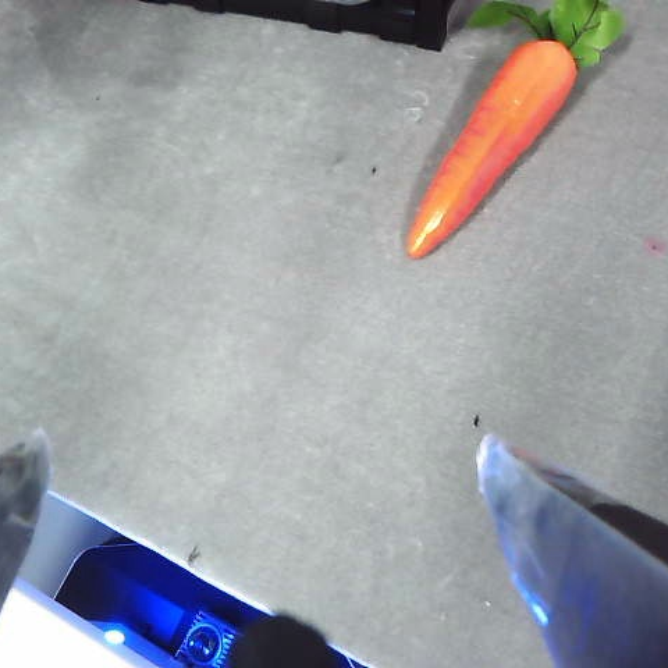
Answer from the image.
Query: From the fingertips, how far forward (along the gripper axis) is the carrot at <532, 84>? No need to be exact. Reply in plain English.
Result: 25 cm forward.
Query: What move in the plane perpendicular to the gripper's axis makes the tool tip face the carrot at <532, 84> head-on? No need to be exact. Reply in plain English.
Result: The offset is 14 cm right and 7 cm up.
